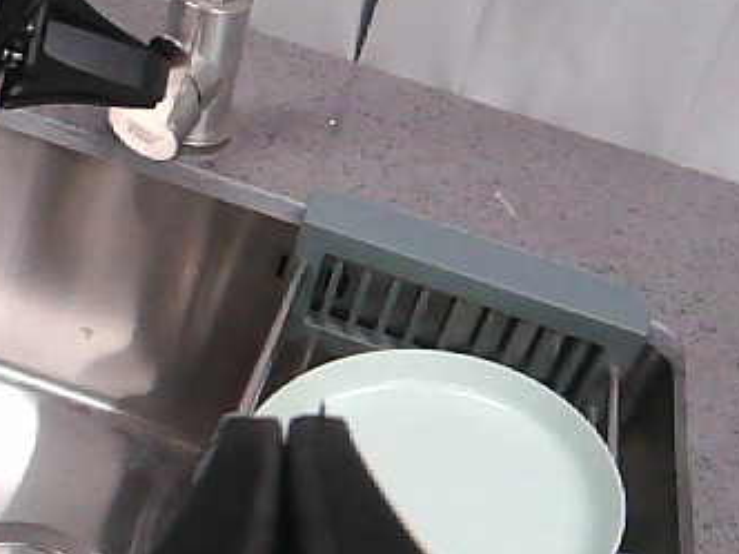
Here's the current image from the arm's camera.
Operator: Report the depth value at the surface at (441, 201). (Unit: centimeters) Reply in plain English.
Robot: The surface at (441, 201) sits 64.9 cm from the camera.
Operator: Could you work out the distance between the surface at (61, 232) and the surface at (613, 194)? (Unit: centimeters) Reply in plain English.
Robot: distance from the surface at (61, 232) to the surface at (613, 194) is roughly 33.9 cm
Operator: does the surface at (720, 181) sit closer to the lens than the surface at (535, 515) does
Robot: no
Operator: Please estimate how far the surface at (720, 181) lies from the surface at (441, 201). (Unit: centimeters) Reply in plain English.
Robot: The surface at (720, 181) and the surface at (441, 201) sit about 20.8 cm from each other.
